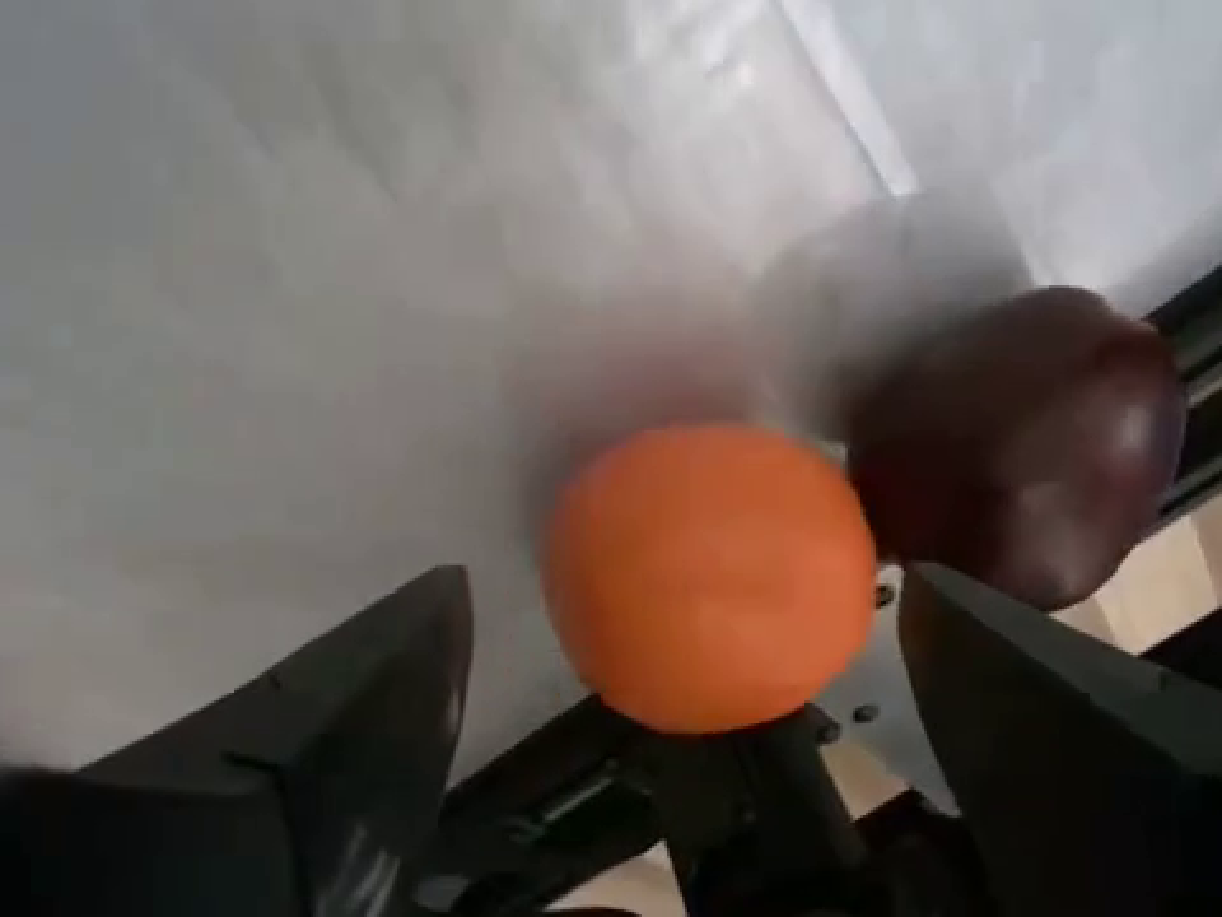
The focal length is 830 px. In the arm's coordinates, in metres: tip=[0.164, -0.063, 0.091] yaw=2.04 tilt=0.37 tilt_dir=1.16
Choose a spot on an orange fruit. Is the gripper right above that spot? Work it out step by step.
Orange fruit: at (711, 569)
Going straight down, the gripper lands at: (559, 310)
Offset right in the picture ≈ 0.019 m
Offset up in the picture ≈ -0.032 m
Picture right, in the arm's axes = (cos(yaw), sin(yaw)) = (cos(2.04), sin(2.04)) = (-0.452, 0.892)
Picture up, in the arm's axes = (-sin(yaw), cos(yaw)) = (-0.892, -0.452)
Move = offset right · picture right + offset up · picture up = 0.019 · (-0.452, 0.892) + (-0.032) · (-0.892, -0.452) = (0.020, 0.031) m
Target = tip + move = (0.164, -0.063) + (0.020, 0.031) = (0.184, -0.032) m
Length of the move = √(0.020² + 0.031²) = 0.037 m
Lined up (within 0.02 m)? 0.037 ≥ 0.02, so no
